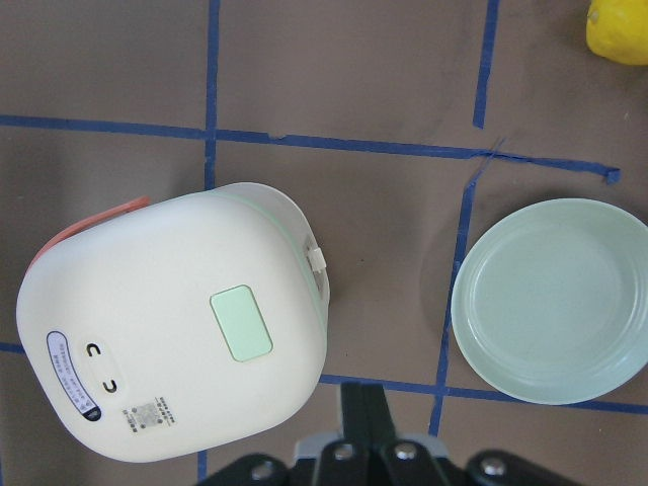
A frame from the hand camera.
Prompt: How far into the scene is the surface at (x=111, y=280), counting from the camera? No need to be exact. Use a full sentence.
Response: The camera is separated from the surface at (x=111, y=280) by 276 millimeters.

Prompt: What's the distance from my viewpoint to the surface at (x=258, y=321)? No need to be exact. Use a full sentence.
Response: In this image, the depth of the surface at (x=258, y=321) is roughly 277 millimeters.

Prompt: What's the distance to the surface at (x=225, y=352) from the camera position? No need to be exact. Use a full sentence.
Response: The scene depth at the surface at (x=225, y=352) is 281 millimeters.

